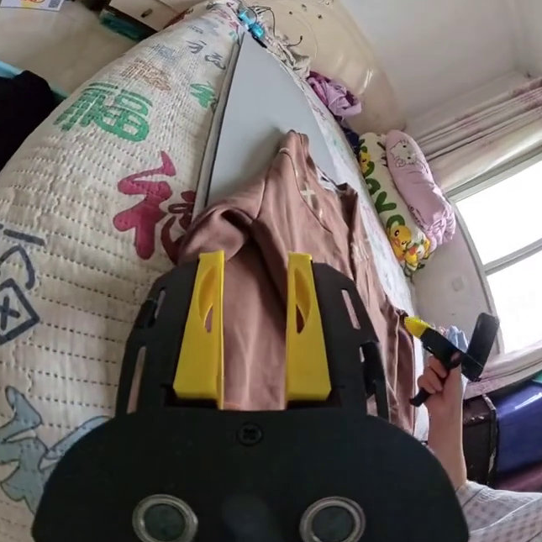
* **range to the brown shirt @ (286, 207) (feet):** 1
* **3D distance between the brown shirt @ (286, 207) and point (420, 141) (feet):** 8
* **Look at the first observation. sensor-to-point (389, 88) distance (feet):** 6
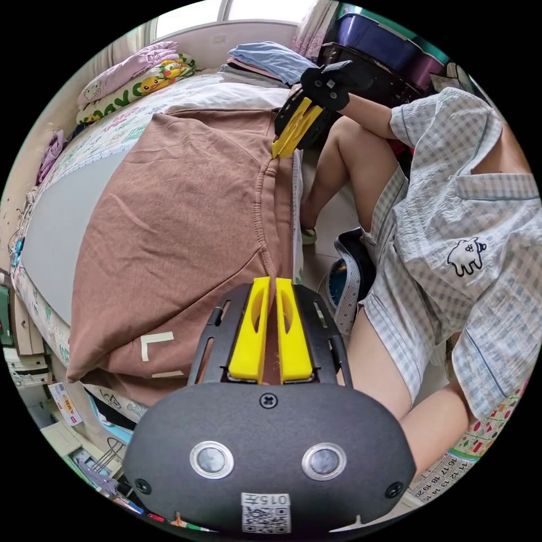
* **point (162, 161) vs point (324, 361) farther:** point (162, 161)
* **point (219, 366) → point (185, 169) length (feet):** 1
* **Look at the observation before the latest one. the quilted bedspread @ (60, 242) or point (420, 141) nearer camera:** quilted bedspread @ (60, 242)
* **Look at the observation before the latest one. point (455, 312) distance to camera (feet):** 5
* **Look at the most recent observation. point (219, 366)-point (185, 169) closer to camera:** point (219, 366)
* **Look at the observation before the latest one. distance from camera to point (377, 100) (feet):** 6
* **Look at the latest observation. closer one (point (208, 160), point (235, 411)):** point (235, 411)
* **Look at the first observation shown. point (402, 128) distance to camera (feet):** 7
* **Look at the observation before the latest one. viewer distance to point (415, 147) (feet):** 5
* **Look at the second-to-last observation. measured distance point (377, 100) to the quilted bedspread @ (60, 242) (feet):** 9
